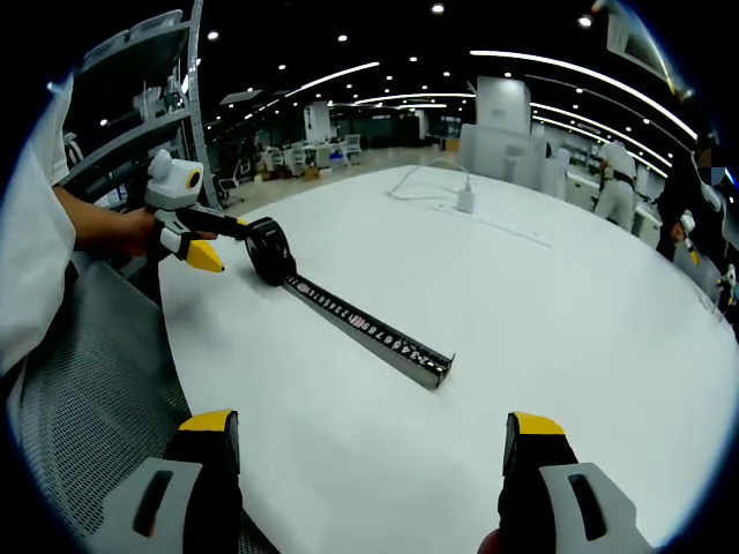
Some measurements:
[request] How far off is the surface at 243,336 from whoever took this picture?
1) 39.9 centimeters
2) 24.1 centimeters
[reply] 2
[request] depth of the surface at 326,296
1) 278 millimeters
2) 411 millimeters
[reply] 1
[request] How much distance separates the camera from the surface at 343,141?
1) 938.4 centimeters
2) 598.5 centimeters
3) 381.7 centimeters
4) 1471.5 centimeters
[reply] 3
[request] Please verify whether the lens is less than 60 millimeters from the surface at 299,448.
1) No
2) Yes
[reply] 1
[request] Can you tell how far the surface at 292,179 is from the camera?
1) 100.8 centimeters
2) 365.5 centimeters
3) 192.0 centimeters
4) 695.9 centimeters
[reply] 2
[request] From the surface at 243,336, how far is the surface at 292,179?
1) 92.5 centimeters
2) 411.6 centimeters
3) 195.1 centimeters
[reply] 2
